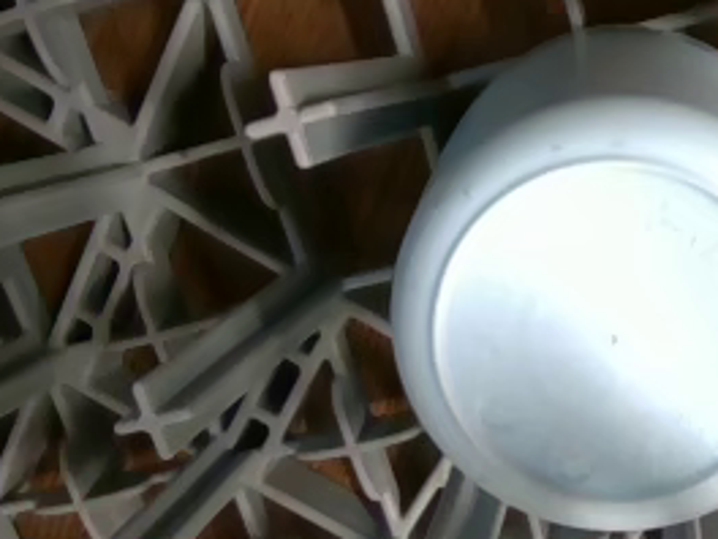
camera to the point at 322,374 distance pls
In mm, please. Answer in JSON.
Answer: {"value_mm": 225}
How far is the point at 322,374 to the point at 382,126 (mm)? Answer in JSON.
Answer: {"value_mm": 85}
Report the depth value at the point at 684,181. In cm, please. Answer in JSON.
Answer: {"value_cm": 9.9}
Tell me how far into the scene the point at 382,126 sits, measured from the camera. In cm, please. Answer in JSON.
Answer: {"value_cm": 15.8}
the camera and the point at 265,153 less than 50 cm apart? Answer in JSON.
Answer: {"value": true}
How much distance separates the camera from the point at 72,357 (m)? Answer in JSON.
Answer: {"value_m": 0.238}
